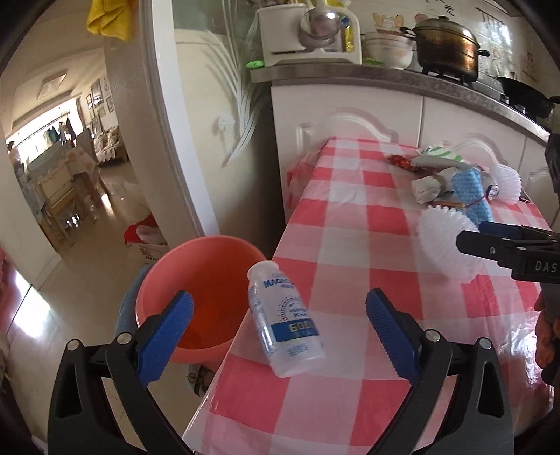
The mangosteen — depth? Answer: I don't see the mangosteen anywhere in the frame.
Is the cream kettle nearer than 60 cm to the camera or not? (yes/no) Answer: I'd need a view that shows the cream kettle, and this one doesn't.
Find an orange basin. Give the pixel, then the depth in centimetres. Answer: (206, 266), 39.5 cm
